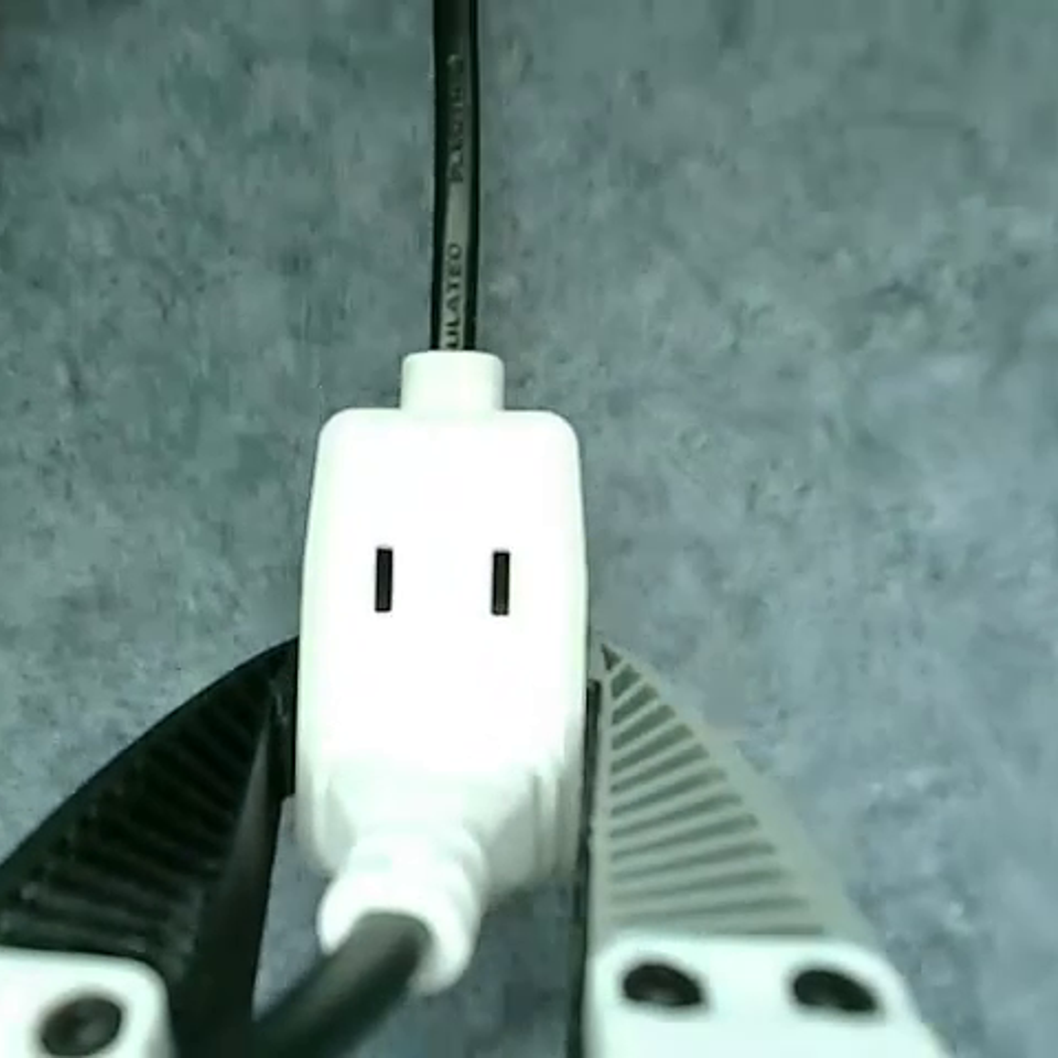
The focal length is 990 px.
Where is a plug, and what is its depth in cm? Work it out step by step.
Position in the image: (444, 611)
Edges: (431, 991), (451, 354)
Apparent span = sqrt((451 - 431)^2 + (991 - 354)^2) = 637 px
Physical span ≈ 6.7 cm
Depth = focal length * physical span / apparent span = 990 * 6.7 / 637 = 10.4 cm
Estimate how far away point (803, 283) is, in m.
0.129
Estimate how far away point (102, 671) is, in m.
0.137
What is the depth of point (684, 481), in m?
0.131
